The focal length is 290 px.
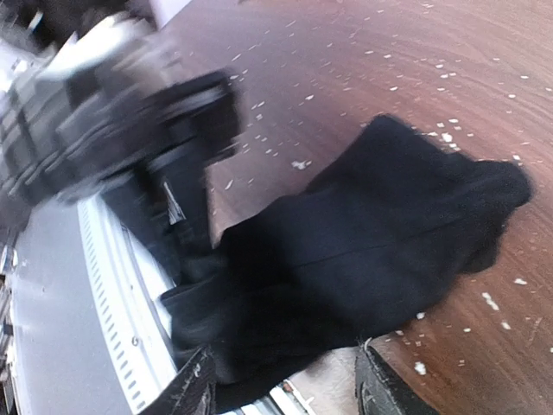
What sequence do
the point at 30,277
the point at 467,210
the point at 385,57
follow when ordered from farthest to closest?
the point at 30,277 → the point at 385,57 → the point at 467,210

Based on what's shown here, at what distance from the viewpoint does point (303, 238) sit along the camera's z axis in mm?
165

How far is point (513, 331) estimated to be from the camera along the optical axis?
11.4 centimetres

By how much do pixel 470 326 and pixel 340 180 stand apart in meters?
0.117

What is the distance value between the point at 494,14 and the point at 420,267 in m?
0.249

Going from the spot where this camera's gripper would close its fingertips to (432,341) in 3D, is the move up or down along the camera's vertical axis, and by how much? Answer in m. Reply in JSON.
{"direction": "down", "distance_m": 0.020}

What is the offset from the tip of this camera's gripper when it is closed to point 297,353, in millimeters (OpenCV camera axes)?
(7, 23, 50)

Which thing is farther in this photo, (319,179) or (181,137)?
(319,179)

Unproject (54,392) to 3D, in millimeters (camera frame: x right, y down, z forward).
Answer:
(-318, 263, 270)

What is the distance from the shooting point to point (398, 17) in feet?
0.758

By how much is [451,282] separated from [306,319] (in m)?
0.082

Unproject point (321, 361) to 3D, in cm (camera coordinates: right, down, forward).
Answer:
(2.5, 9.4, 15.9)

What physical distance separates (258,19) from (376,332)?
15.15 inches

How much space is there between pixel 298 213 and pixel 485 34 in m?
0.226

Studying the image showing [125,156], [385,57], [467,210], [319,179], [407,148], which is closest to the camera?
[125,156]

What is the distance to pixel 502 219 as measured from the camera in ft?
0.435

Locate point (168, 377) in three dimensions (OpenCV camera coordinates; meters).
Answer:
(-0.092, 0.141, 0.201)

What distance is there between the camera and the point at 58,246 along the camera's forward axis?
1.241 feet

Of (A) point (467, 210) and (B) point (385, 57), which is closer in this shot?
(A) point (467, 210)

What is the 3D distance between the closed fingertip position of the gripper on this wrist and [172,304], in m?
0.051

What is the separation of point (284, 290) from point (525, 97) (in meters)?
0.214

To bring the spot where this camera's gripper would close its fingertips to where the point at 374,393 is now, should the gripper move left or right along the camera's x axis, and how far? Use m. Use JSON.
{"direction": "right", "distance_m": 0.026}

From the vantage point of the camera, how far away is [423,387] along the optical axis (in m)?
0.127

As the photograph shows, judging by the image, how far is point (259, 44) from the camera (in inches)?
12.30

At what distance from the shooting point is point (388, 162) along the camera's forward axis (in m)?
0.167

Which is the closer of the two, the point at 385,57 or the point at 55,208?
the point at 385,57

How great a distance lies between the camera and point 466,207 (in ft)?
0.448
